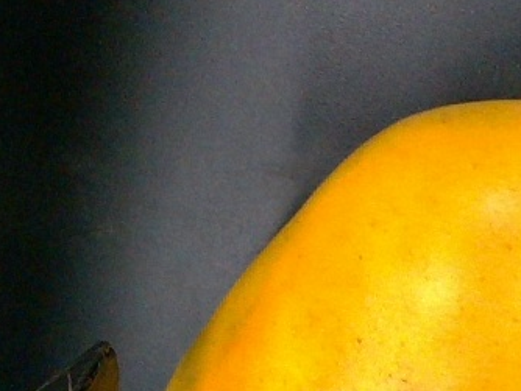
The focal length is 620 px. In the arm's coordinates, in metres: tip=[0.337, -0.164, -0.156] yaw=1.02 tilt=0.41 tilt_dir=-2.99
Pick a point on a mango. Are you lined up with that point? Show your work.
Mango: pixel (434, 321)
Going straight down, the gripper lands at: (370, 369)
Offset right in the picture ≈ 0.010 m
Offset up in the picture ≈ 0.009 m
Picture right, in the arm's axes = (cos(yaw), sin(yaw)) = (cos(1.02), sin(1.02)) = (0.523, 0.852)
Picture up, in the arm's axes = (-sin(yaw), cos(yaw)) = (-0.852, 0.523)
Move = offset right × picture right + offset up × picture up = 0.010 × (0.523, 0.852) + 0.009 × (-0.852, 0.523) = (-0.002, 0.013) m
Target = tip + move = (0.337, -0.164) + (-0.002, 0.013) = (0.335, -0.151) m
Distance to move = √((-0.002)² + 0.013²) = 0.013 m
Lined up (within 0.02 m)? 0.013 < 0.02, so yes
